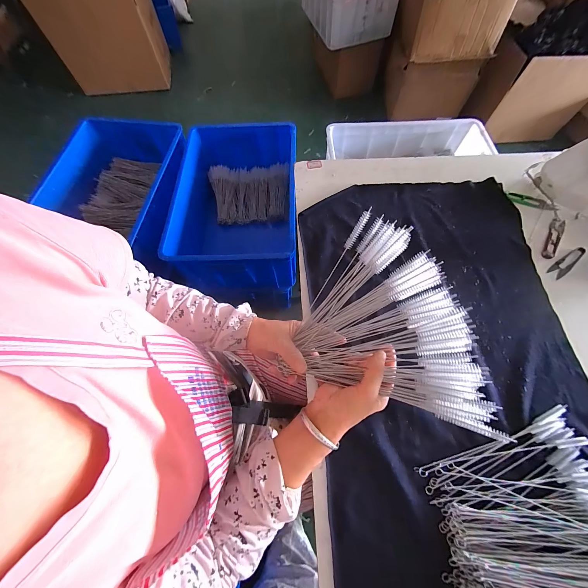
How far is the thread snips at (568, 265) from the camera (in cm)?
50.5
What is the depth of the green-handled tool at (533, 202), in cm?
56.4
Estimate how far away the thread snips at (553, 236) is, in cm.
53.1
